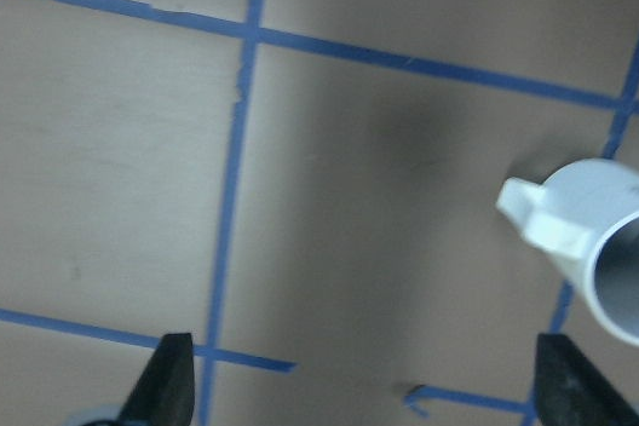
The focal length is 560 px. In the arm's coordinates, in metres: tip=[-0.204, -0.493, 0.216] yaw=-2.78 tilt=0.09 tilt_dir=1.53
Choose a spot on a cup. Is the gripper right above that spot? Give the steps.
Cup: at (586, 235)
Spot straight below the gripper: (349, 167)
Gap right in the picture ≈ 0.120 m
Gap up in the picture ≈ -0.016 m
Picture right, in the arm's axes = (cos(yaw), sin(yaw)) = (cos(-2.78), sin(-2.78)) = (-0.935, -0.354)
Picture up, in the arm's axes = (-sin(yaw), cos(yaw)) = (0.354, -0.935)
Move = gap right × picture right + gap up × picture up = 0.120 × (-0.935, -0.354) + (-0.016) × (0.354, -0.935) = (-0.118, -0.028) m
Goal = tip + move = (-0.204, -0.493) + (-0.118, -0.028) = (-0.322, -0.521) m
Distance to move = √((-0.118)² + (-0.028)²) = 0.121 m
Lined up (within 0.02 m)? 0.121 ≥ 0.02, so no
